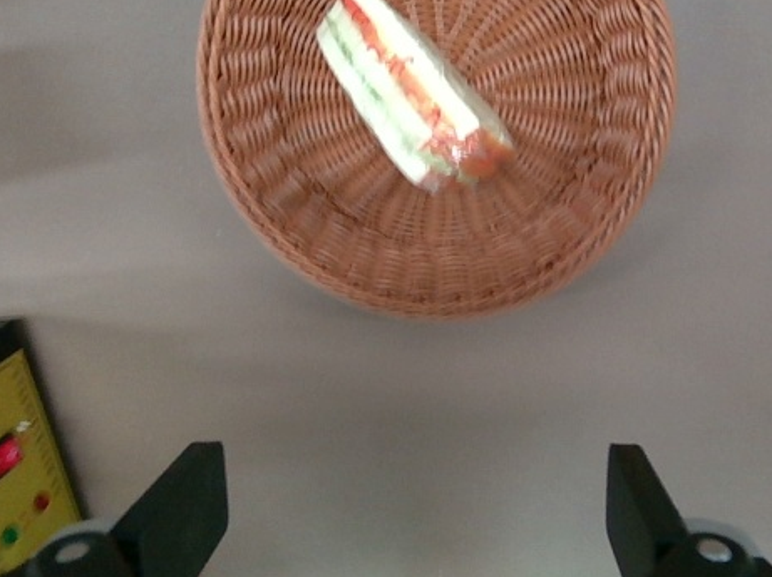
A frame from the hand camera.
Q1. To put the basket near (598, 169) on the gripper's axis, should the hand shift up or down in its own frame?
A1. up

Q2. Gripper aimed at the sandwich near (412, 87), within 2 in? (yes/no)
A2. no

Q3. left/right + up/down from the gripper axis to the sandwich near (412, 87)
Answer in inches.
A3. 0.7 to the left / 4.1 up

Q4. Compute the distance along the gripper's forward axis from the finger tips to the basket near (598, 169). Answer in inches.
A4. 11.2

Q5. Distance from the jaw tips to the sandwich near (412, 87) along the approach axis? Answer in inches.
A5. 7.9

